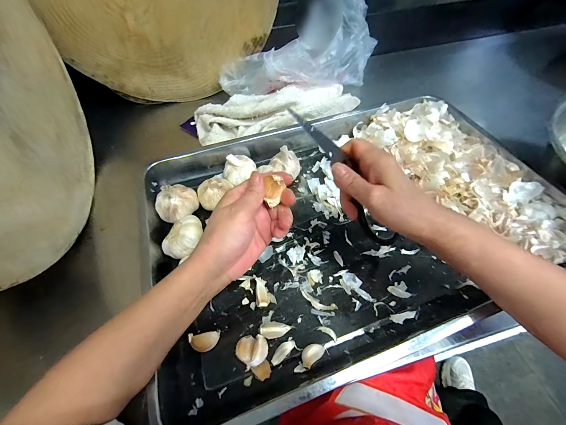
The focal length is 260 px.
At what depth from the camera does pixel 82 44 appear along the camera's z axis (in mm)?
455

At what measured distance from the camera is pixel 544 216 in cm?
36.2

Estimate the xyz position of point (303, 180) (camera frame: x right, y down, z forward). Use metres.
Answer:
(0.036, -0.056, 0.458)

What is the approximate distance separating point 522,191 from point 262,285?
41.1 centimetres

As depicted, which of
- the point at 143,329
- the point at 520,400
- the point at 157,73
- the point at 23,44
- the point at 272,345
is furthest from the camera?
the point at 520,400

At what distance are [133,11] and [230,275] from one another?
49.4 cm

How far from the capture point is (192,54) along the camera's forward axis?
51.8cm

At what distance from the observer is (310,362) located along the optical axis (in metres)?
0.297

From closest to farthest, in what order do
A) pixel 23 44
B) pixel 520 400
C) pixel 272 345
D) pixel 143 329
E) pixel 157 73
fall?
1. pixel 143 329
2. pixel 272 345
3. pixel 23 44
4. pixel 157 73
5. pixel 520 400

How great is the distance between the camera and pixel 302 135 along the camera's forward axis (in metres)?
0.523

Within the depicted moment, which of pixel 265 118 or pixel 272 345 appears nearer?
pixel 272 345

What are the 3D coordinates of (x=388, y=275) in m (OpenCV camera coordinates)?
(0.147, 0.089, 0.359)

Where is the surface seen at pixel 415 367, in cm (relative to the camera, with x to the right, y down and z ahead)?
(22.3, 26.0, 43.2)

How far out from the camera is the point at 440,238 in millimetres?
233

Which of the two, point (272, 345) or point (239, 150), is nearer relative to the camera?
point (272, 345)

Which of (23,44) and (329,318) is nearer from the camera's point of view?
(329,318)

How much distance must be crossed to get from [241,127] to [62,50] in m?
0.329

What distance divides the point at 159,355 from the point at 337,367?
19.4cm

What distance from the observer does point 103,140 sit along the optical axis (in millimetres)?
504

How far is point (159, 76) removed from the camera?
0.534 m

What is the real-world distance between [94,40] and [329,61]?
426 mm

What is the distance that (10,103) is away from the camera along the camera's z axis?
0.323 m

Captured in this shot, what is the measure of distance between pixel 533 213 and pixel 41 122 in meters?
0.715
